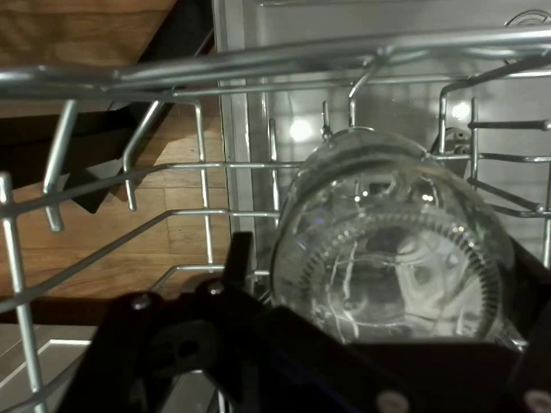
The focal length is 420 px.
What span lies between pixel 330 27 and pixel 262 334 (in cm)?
63.3

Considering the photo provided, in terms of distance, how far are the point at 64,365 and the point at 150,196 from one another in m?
0.368

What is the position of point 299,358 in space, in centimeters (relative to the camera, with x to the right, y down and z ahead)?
(0.5, 3.0, 8.3)

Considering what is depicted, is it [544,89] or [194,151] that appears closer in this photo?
[544,89]

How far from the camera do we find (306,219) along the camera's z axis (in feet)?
0.441

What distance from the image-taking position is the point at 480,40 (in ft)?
0.388

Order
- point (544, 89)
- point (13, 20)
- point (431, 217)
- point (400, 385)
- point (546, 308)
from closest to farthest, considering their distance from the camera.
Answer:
point (400, 385), point (546, 308), point (431, 217), point (544, 89), point (13, 20)

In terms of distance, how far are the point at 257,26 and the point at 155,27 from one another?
28.8 centimetres

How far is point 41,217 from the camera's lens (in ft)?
3.233

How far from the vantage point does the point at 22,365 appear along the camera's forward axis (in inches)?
30.23

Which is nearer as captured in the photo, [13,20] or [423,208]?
[423,208]

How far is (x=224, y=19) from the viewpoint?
25.02 inches

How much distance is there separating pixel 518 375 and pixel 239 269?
79 mm

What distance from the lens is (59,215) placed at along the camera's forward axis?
7.09 inches

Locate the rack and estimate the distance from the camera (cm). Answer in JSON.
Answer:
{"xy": [288, 59], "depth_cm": 12.5}

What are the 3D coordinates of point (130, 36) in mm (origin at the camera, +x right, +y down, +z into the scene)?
(-289, -338, 851)

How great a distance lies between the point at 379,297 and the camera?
0.441 ft

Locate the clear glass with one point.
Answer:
[391, 229]

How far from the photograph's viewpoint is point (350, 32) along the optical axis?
0.639 meters
